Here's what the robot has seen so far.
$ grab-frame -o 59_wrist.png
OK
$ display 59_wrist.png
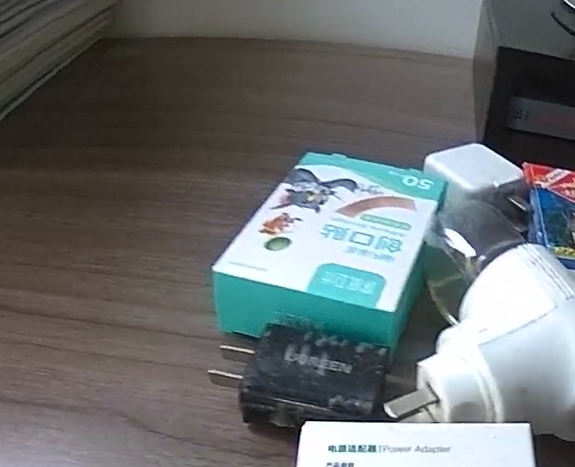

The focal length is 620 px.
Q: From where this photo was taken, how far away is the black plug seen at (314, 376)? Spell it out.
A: Twenty centimetres
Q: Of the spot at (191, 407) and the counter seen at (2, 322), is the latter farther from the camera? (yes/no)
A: Yes
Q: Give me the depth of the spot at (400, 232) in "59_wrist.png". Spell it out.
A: Twenty-five centimetres
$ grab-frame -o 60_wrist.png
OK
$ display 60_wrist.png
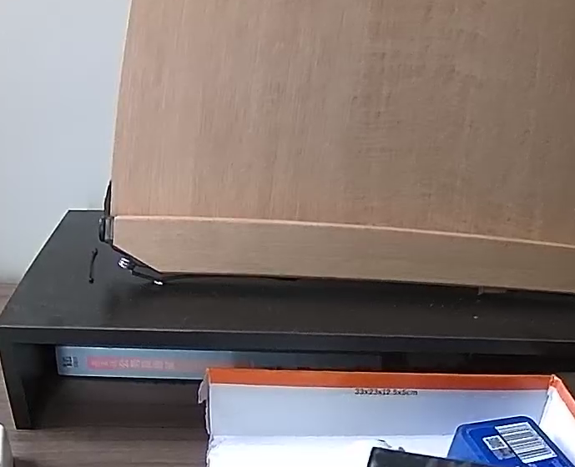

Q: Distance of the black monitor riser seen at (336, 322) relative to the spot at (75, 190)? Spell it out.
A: Thirty centimetres
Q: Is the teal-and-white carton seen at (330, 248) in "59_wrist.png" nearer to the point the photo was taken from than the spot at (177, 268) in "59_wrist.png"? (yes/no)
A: Yes
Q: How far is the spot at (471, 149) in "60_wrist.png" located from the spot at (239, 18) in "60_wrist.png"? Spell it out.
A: Eighteen centimetres
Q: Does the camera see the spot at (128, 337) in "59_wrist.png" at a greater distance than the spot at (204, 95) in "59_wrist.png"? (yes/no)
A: No
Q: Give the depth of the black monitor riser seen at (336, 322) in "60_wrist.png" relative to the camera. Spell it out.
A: Thirty-seven centimetres
